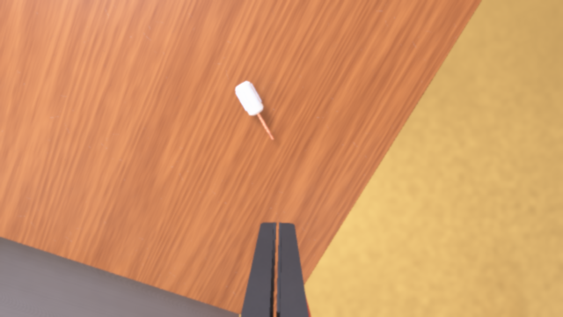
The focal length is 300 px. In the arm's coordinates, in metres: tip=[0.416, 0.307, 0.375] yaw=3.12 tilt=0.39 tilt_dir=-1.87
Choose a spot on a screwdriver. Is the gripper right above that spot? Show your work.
Screwdriver: at (250, 101)
Going straight down, the gripper lands at: (256, 114)
Offset right in the picture ≈ -0.007 m
Offset up in the picture ≈ 0.020 m
Picture right, in the arm's axes = (cos(yaw), sin(yaw)) = (cos(3.12), sin(3.12)) = (-1.000, 0.022)
Picture up, in the arm's axes = (-sin(yaw), cos(yaw)) = (-0.022, -1.000)
Move = offset right × picture right + offset up × picture up = -0.007 × (-1.000, 0.022) + 0.020 × (-0.022, -1.000) = (0.007, -0.020) m
Goal = tip + move = (0.416, 0.307) + (0.007, -0.020) = (0.423, 0.287) m
Distance to move = √(0.007² + (-0.020)²) = 0.021 m
Lined up (within 0.02 m)? 0.021 ≥ 0.02, so no
